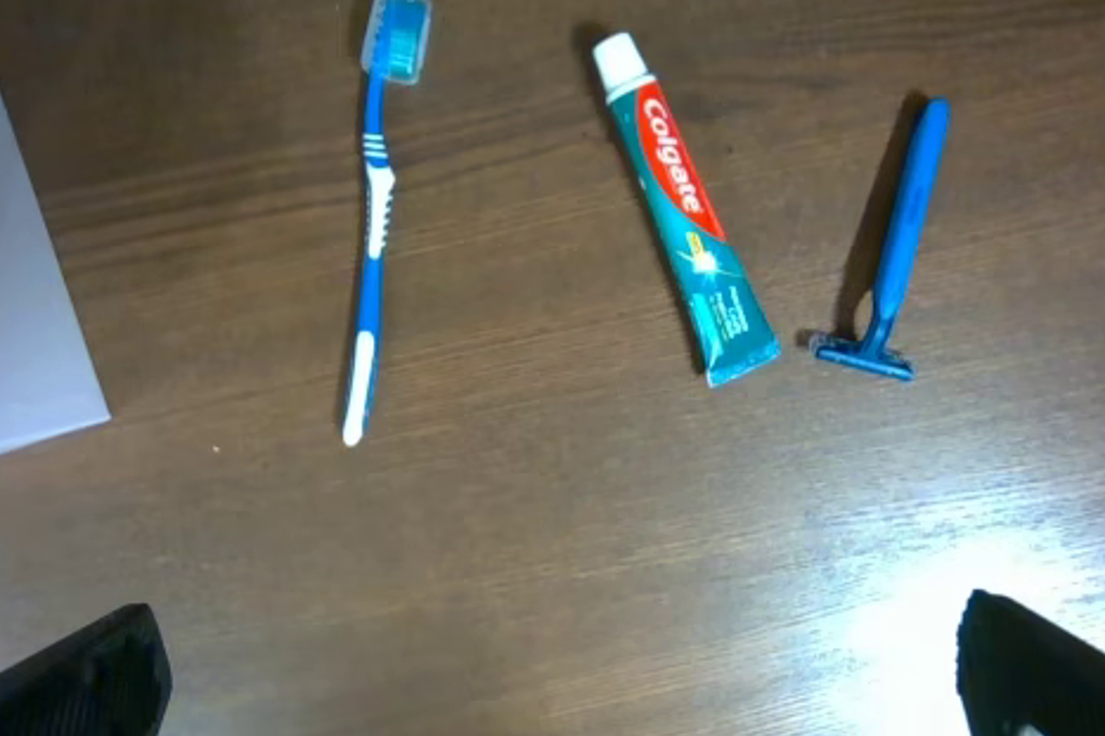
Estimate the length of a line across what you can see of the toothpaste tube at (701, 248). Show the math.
True size ≈ 14.5 cm
Opposite edges: (624, 34), (746, 372)
Size in the image = √((746 - 624)² + (372 - 34)²) = 359 px
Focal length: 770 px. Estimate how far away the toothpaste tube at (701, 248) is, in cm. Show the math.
Distance from the camera = focal length · true size / size in the image = 770 · 14.5 / 359 = 31.1 cm
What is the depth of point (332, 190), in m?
0.331
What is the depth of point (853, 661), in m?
0.336
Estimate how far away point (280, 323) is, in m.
0.336
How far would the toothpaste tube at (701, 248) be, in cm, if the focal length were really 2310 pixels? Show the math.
Distance from the camera = focal length · true size / size in the image = 2310 · 14.5 / 359 = 93.3 cm
